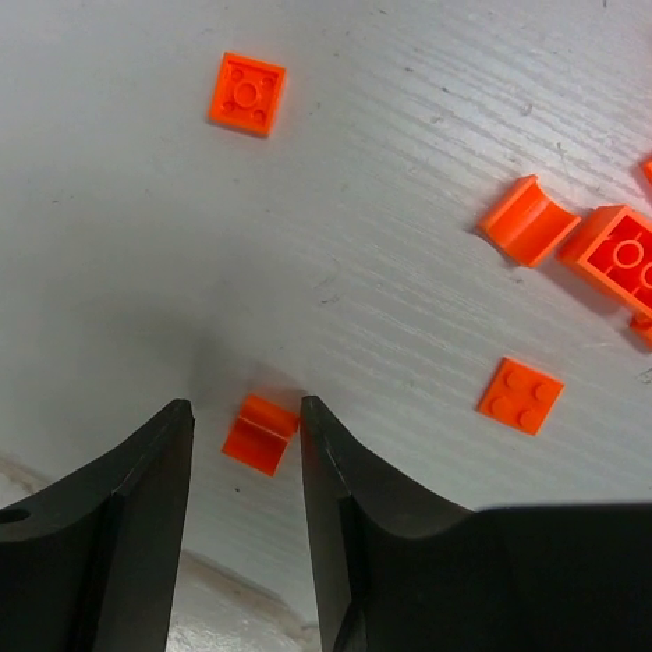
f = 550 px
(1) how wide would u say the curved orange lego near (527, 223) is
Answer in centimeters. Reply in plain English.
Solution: The span of the curved orange lego near (527, 223) from edge to edge is 1.7 cm.
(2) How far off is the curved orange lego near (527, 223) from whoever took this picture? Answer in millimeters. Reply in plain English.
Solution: Seen from the camera, the curved orange lego near (527, 223) lies at a depth of 132 mm.
